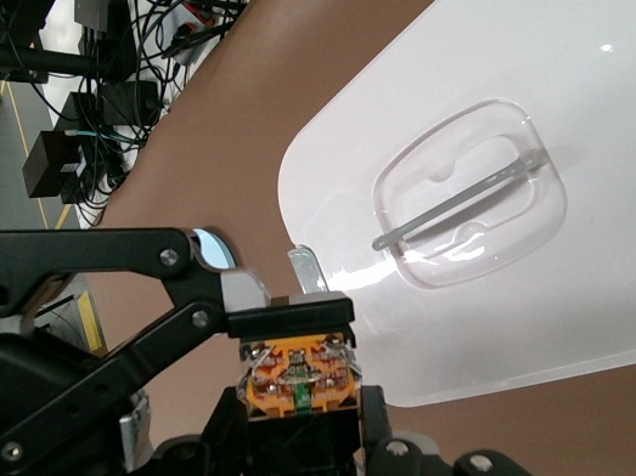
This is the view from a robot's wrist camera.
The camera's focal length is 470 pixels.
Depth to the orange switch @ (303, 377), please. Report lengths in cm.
approximately 13.9 cm
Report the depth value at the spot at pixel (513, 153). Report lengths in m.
approximately 0.268 m
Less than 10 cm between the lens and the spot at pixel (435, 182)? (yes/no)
no
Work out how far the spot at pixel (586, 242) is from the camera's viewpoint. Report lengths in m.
approximately 0.245 m
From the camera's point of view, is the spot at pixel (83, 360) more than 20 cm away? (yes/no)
no
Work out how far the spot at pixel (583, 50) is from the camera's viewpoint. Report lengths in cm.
approximately 23.4 cm
